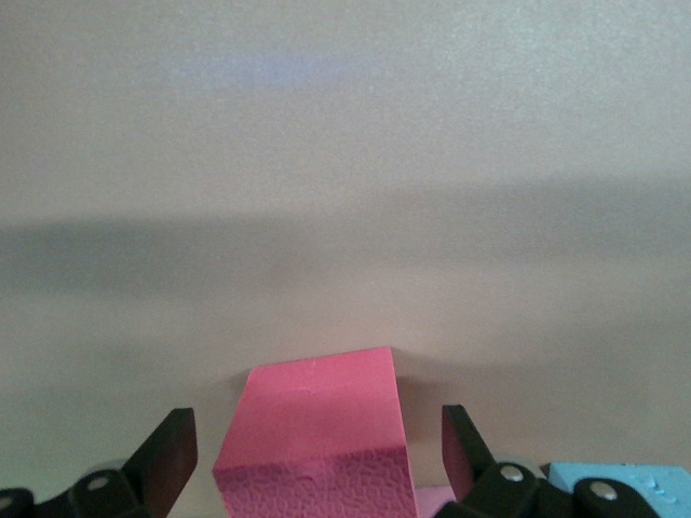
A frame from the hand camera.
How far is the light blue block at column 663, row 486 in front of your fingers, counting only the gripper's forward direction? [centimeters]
0.8 cm.
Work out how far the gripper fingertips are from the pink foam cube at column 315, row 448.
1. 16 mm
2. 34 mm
2
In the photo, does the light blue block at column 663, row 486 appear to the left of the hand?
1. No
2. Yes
1
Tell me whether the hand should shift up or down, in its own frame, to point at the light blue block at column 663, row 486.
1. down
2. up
1
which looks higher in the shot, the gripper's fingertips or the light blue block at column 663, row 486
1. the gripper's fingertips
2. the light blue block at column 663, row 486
1
